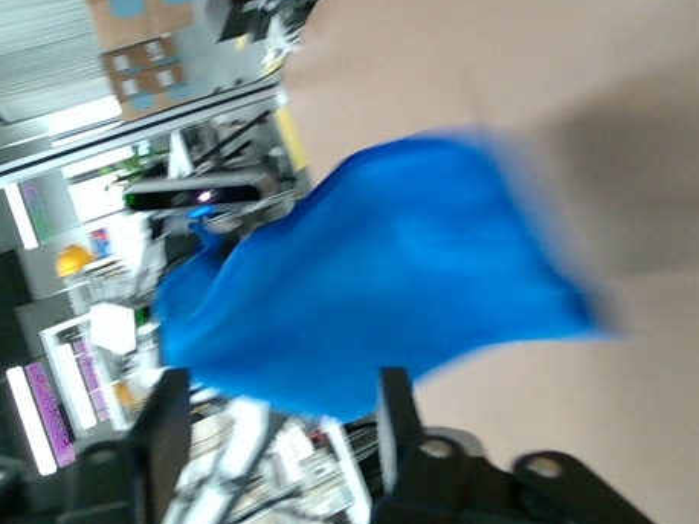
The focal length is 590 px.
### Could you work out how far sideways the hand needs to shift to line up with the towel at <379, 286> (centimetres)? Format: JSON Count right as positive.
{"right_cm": 4.1}

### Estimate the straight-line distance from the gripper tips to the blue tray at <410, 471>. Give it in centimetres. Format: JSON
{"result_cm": null}

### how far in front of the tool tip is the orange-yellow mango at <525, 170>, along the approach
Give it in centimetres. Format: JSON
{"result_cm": null}

